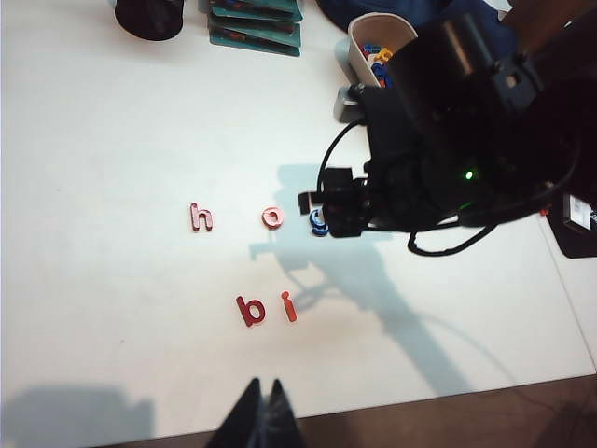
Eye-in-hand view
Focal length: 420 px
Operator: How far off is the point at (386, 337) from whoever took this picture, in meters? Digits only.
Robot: 0.475
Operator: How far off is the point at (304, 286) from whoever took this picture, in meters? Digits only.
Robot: 0.469
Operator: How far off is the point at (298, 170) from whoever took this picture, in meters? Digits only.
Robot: 0.537
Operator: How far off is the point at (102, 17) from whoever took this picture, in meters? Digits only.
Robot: 0.541
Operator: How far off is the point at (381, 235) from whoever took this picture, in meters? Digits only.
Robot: 0.534
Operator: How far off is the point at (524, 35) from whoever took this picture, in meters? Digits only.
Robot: 0.695
